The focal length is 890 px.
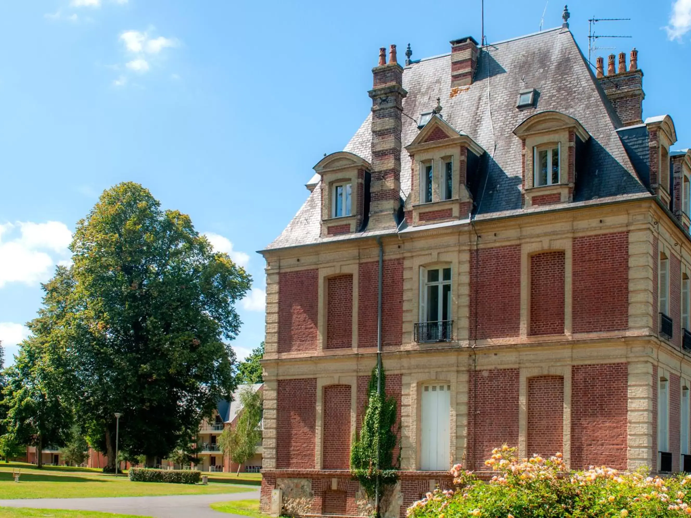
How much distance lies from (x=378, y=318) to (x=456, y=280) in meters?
2.54

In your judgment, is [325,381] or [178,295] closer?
[325,381]

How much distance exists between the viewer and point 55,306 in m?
44.6

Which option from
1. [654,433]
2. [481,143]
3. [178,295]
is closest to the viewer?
[654,433]

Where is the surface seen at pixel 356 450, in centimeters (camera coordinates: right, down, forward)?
(29, 505, 2336)

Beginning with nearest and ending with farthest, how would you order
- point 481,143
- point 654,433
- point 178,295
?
point 654,433 → point 481,143 → point 178,295

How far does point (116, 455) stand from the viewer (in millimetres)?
44909

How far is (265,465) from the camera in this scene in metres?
25.0

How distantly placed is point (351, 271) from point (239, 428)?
38.8 metres

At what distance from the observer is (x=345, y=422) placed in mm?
24110

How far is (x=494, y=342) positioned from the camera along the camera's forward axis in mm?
22001

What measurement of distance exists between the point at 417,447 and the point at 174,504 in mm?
8178

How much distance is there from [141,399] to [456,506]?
3136 centimetres

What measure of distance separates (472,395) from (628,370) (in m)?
3.95

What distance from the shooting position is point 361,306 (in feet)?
80.1

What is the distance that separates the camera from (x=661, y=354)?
21.2 meters

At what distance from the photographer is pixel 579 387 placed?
68.0 ft

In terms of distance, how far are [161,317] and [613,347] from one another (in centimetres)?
2605

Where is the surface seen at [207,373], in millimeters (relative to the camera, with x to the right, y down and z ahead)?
(-6646, 5543, 42837)

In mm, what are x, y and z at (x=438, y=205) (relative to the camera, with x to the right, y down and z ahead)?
(2451, -1422, 23340)

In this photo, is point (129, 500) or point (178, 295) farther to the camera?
point (178, 295)

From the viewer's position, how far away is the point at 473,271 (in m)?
22.6

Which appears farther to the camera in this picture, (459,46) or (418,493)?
(459,46)
